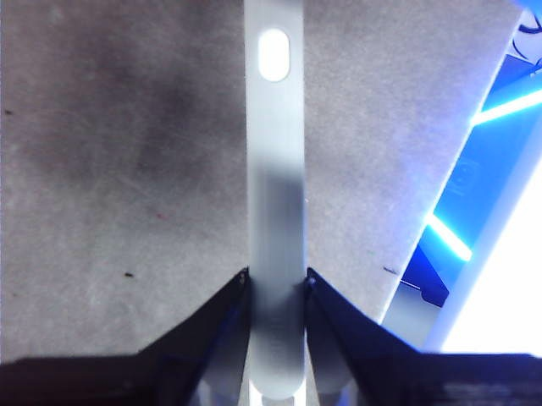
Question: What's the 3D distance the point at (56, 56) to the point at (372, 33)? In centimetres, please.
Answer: 18

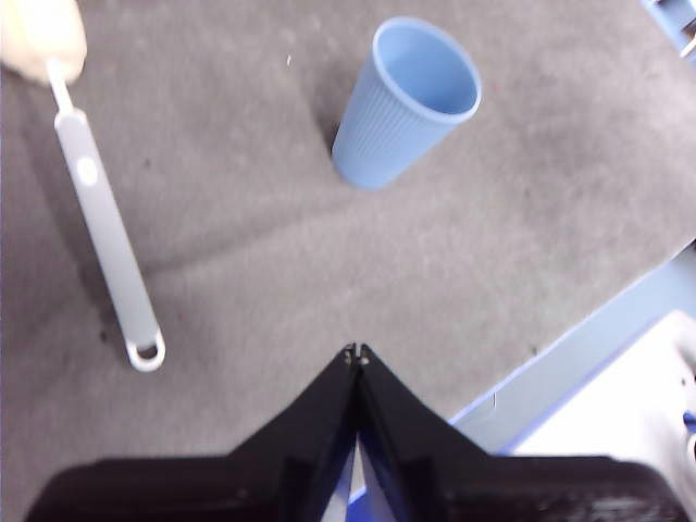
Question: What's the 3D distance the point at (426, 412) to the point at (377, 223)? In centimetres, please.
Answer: 31

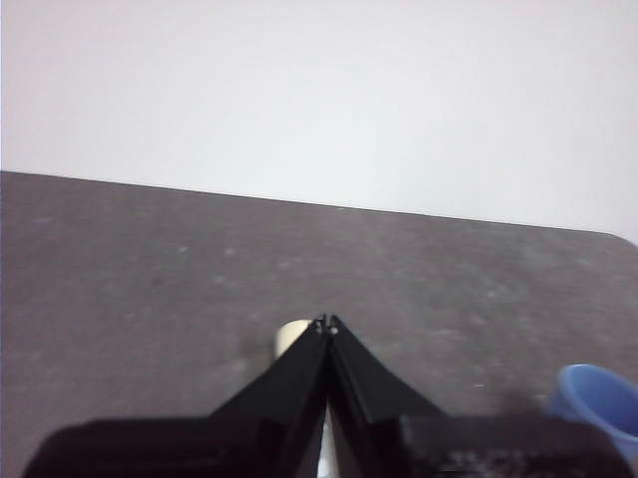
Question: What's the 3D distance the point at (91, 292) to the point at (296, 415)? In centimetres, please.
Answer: 49

